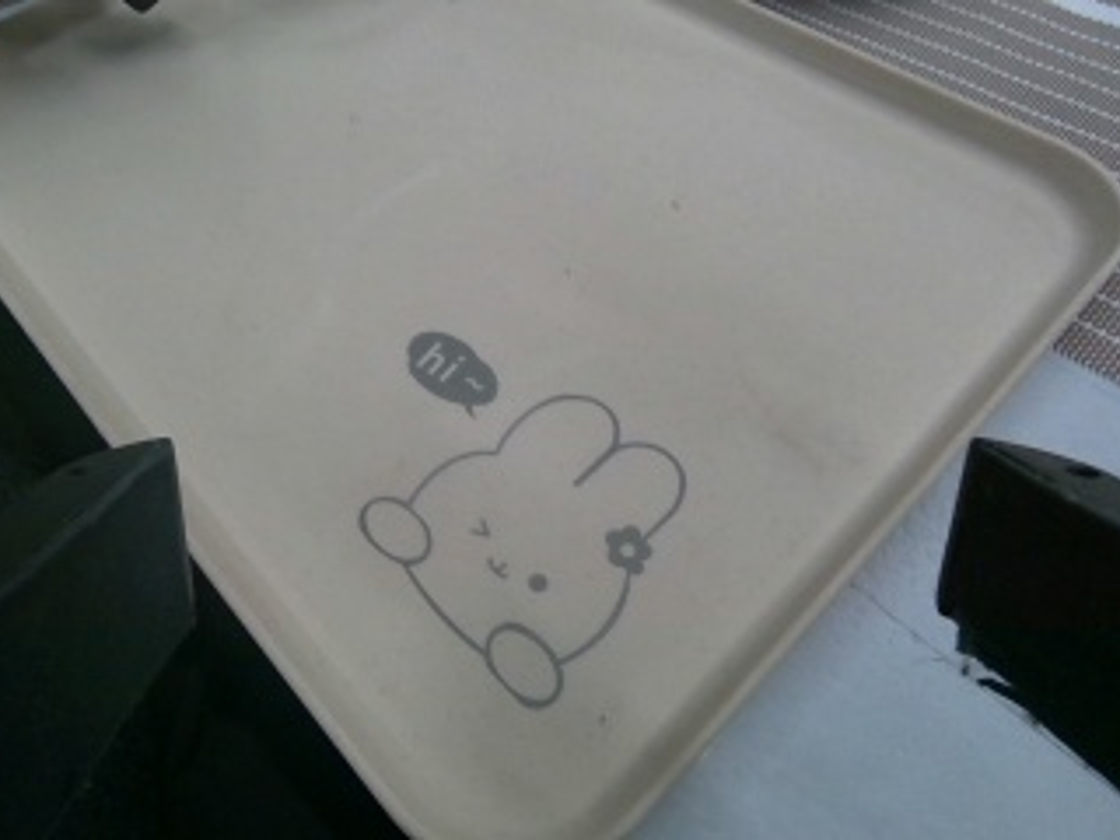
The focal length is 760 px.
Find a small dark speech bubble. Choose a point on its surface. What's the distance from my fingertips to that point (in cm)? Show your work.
Where the fingertips would meet: pixel (552, 463), depth ≈ 11.2 cm
Small dark speech bubble: pixel (453, 376), depth ≈ 22.0 cm
Ahead = object depth - fingertip depth = 22.0 - 11.2 = 10.8 cm
Right of the fingertips ≈ -2.0 cm
Down from the fingertips ≈ -1.9 cm
Straight-line distance = √(ahead² + right² + down²) = √(10.8² + (-2.0)² + (-1.9)²) = 11.1 cm
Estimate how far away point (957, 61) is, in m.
0.27
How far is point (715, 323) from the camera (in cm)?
22.1
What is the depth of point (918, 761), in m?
0.16
